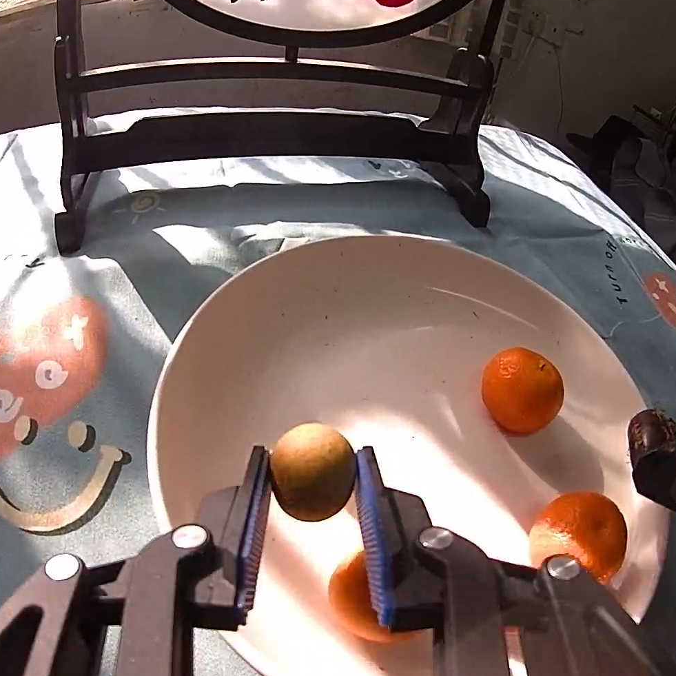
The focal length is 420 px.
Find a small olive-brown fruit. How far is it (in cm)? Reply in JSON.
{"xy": [313, 479], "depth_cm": 10.6}
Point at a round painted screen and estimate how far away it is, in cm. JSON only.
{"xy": [270, 147], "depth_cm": 32.2}
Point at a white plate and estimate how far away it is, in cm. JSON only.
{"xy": [242, 333], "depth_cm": 20.1}
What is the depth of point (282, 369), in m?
0.21
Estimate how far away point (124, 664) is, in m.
0.04
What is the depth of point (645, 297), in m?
0.30
